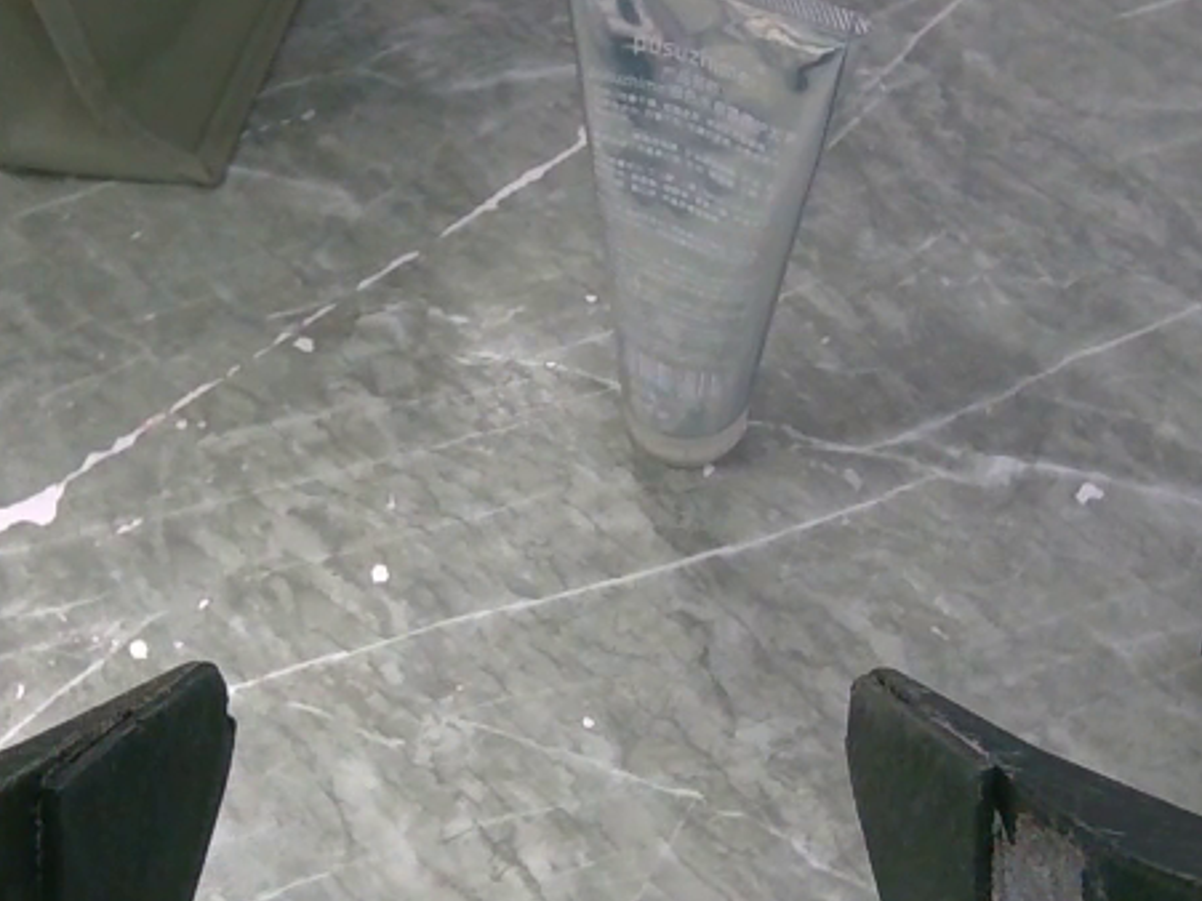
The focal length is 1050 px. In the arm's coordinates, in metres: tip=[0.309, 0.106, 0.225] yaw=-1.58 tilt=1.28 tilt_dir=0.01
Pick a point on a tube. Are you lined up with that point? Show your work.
Tube: at (712, 73)
Spot straight below the gripper: (619, 863)
Offset right in the picture: about 0.032 m
Offset up in the picture: about 0.163 m
Picture right, in the arm's axes = (cos(yaw), sin(yaw)) = (cos(-1.58), sin(-1.58)) = (-0.009, -1.000)
Picture up, in the arm's axes = (-sin(yaw), cos(yaw)) = (1.000, -0.009)
Move = offset right * picture right + offset up * picture up = 0.032 * (-0.009, -1.000) + 0.163 * (1.000, -0.009) = (0.163, -0.033) m
Target = tip + move = (0.309, 0.106) + (0.163, -0.033) = (0.472, 0.073) m
Length of the move = sqrt(0.163^2 + (-0.033)^2) = 0.166 m
Lined up (within 0.02 m)? 0.166 >= 0.02, so no
